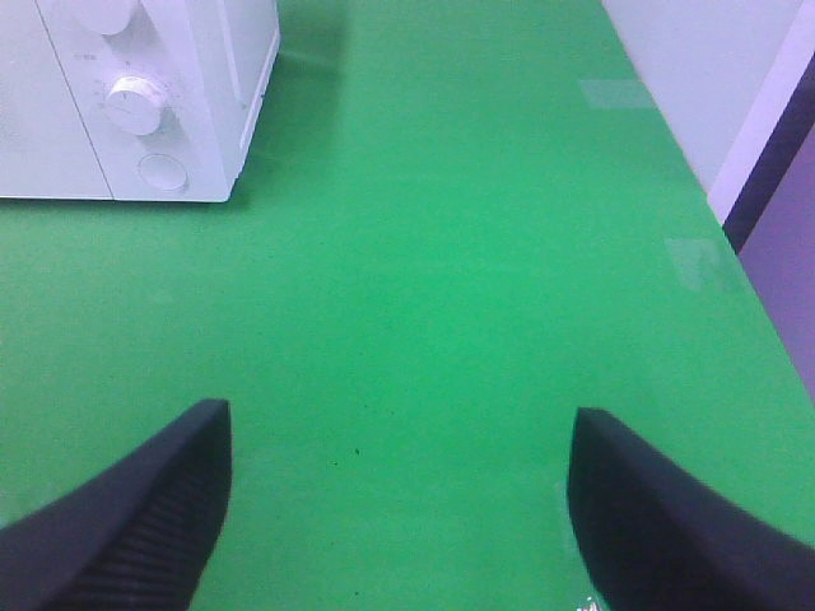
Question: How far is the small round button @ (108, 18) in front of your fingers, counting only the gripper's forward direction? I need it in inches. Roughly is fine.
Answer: Something like 13 in.

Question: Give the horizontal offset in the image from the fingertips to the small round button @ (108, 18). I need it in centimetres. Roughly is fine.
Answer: Around 17 cm to the left.

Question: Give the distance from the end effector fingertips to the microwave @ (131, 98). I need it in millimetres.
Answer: My estimate: 389 mm.

